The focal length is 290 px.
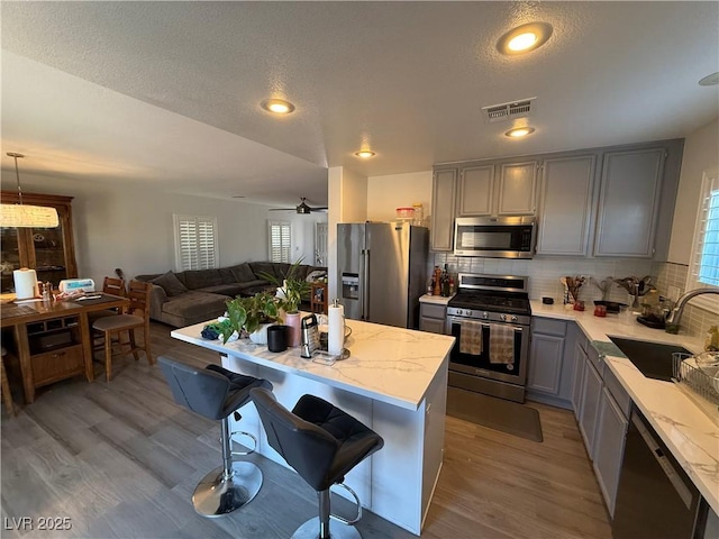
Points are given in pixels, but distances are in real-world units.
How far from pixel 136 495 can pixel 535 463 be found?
2564 millimetres

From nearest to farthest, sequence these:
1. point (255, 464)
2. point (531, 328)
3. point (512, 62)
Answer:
point (512, 62), point (255, 464), point (531, 328)

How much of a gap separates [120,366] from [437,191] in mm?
4204

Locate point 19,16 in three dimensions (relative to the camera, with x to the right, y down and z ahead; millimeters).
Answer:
(-1281, -955, 1096)

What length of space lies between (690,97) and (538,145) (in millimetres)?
931

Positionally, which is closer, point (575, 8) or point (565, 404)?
point (575, 8)

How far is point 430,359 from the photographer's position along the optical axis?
1563mm

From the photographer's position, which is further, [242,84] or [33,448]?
[33,448]

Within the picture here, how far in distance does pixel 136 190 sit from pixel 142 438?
4.83 meters

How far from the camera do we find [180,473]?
1.91 m

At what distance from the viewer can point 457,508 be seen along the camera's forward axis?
1.67 meters

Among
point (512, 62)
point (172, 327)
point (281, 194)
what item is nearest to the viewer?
point (512, 62)

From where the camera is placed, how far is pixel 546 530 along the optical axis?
5.06 ft

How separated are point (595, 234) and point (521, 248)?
0.60 meters

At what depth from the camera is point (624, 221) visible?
251 centimetres

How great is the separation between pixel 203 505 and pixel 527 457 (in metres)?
2.12

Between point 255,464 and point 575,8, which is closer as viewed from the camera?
point 575,8

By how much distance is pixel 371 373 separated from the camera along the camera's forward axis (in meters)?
1.40

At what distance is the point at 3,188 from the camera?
419cm

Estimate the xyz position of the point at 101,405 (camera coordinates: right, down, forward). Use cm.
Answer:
(-234, 124, 264)

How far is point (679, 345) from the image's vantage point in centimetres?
179

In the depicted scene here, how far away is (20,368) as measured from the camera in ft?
8.66

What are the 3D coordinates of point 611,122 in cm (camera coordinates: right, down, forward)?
(174, -101, 201)
